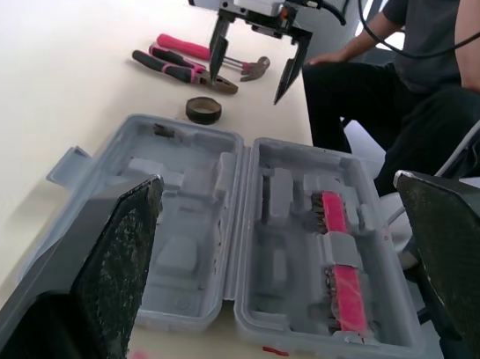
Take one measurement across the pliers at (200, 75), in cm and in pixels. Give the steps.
Actual size ≈ 14.3 cm
Edges: (136, 50), (237, 90)
Apparent size = √((237 − 136)² + (90 − 50)²) = 109 px
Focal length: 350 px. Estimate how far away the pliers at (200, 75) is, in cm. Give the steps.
Distance = focal length × actual size / apparent size = 350 × 14.3 / 109 = 45.9 cm
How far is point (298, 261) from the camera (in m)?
0.248
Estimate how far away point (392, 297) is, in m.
0.238
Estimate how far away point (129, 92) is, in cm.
40.1
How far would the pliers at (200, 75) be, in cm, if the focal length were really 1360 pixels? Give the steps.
Distance = focal length × actual size / apparent size = 1360 × 14.3 / 109 = 178.4 cm
